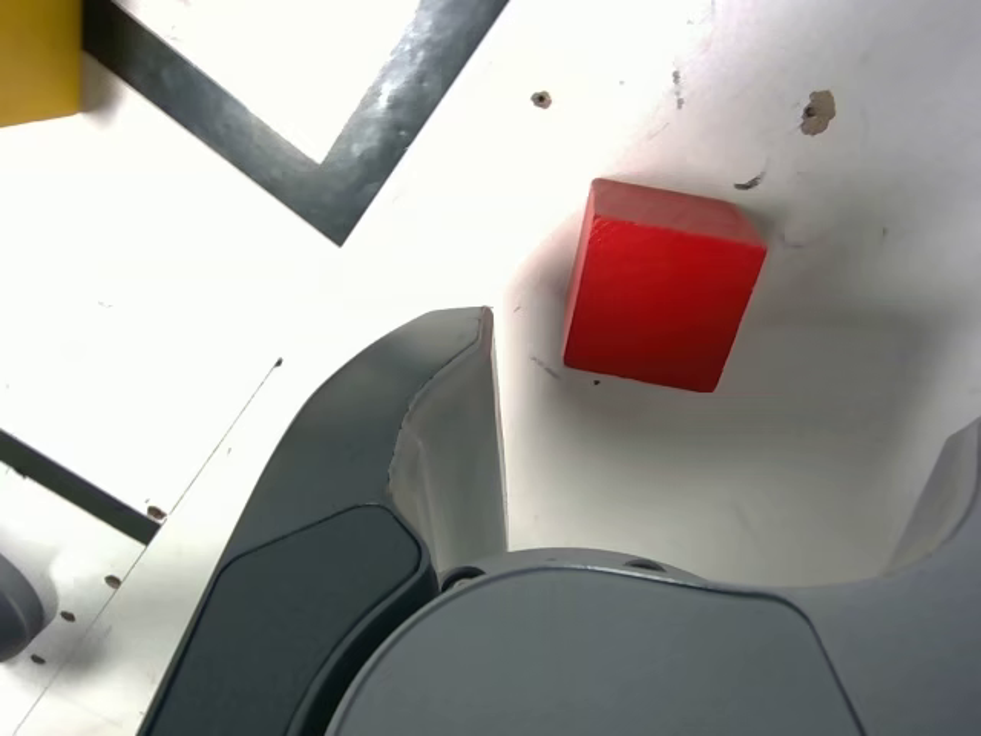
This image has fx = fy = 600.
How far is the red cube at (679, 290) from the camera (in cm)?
14.0
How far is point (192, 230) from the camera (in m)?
0.20
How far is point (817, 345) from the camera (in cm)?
18.3
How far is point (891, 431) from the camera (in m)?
0.19
